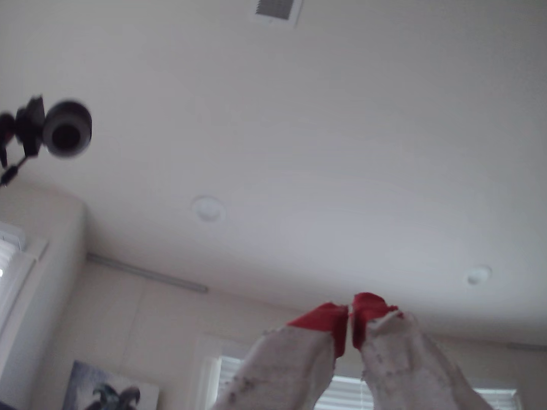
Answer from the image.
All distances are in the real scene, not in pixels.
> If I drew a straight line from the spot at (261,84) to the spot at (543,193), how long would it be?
123 cm
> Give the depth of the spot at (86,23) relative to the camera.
144 cm
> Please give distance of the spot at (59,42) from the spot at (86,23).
15 cm
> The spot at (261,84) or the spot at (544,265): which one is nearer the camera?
the spot at (261,84)
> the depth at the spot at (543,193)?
170 cm
